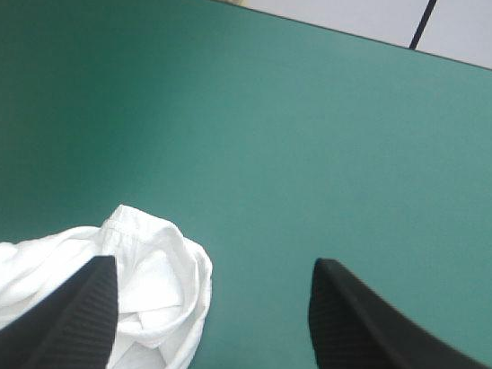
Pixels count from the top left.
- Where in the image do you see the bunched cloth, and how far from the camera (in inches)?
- column 152, row 283, 11.8 inches
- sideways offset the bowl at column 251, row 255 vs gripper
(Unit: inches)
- Can't see any bowl
